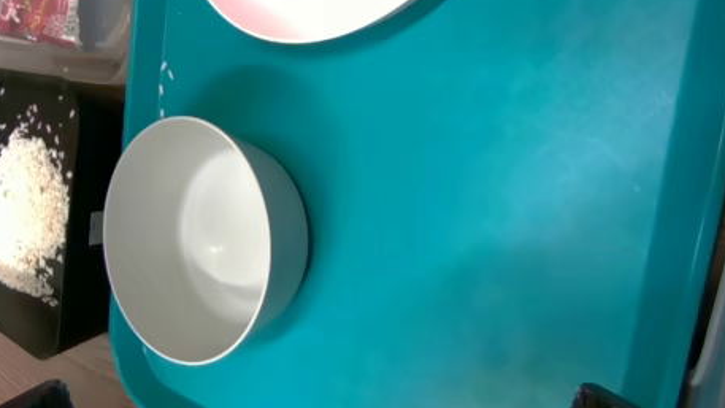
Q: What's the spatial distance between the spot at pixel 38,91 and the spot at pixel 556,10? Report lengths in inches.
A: Roughly 14.8 inches.
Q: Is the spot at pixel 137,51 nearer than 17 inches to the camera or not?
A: Yes.
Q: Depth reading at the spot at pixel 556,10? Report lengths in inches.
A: Roughly 8.1 inches.
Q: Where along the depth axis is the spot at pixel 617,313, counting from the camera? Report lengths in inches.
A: Roughly 7.7 inches.
